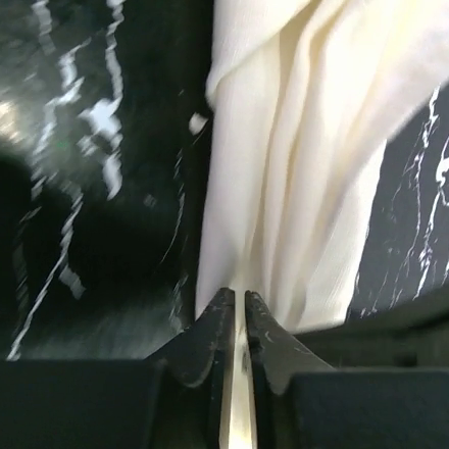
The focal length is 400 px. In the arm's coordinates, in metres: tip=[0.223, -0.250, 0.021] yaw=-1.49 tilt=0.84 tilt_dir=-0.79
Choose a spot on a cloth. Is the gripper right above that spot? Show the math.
Cloth: pixel (316, 81)
Spot straight below the gripper: (220, 288)
Gap right in the image ≈ 0.037 m
Gap up in the image ≈ 0.077 m
Image right, in the arm's axes = (cos(yaw), sin(yaw)) = (cos(-1.49), sin(-1.49)) = (0.081, -0.997)
Image up, in the arm's axes = (-sin(yaw), cos(yaw)) = (0.997, 0.081)
Move = gap right · image right + gap up · image up = 0.037 · (0.081, -0.997) + 0.077 · (0.997, 0.081) = (0.080, -0.031) m
Target = tip + move = (0.223, -0.250) + (0.080, -0.031) = (0.303, -0.281) m
Length of the move = √(0.080² + (-0.031)²) = 0.086 m
Lined up (within 0.02 m)? 0.086 ≥ 0.02, so no
